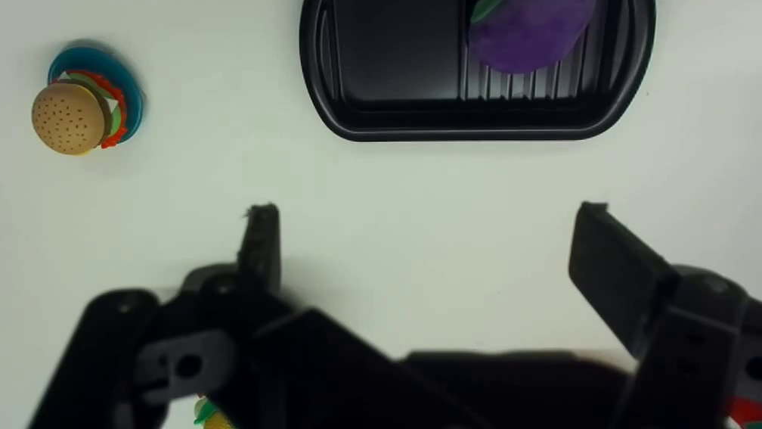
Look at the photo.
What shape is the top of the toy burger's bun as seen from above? Round
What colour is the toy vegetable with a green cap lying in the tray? Purple
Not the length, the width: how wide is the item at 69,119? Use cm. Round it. 9 centimeters
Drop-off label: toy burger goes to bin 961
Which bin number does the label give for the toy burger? The label says the toy burger goes to bin 961.
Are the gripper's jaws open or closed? The gripper's jaws are open.
